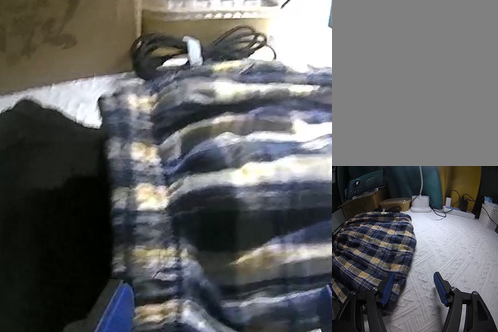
From the look of it, the cardboard box at <5, 35> is 30 centimetres from the camera.
Measured from the camera, the spot at <51, 3> is 29 centimetres away.
Looking at the black garment at <5, 242> and the spot at <260, 173>, the one further back is the black garment at <5, 242>.
The z-distance from the camera to the spot at <109, 50> is 34 centimetres.
In the real scene, the black garment at <5, 242> and the cardboard box at <5, 35> are separated by 20 centimetres, point to point.
The spot at <218, 143> and the spot at <164, 279> sit about 7 centimetres from each other.
The camera depth at the spot at <218, 73> is 20 centimetres.
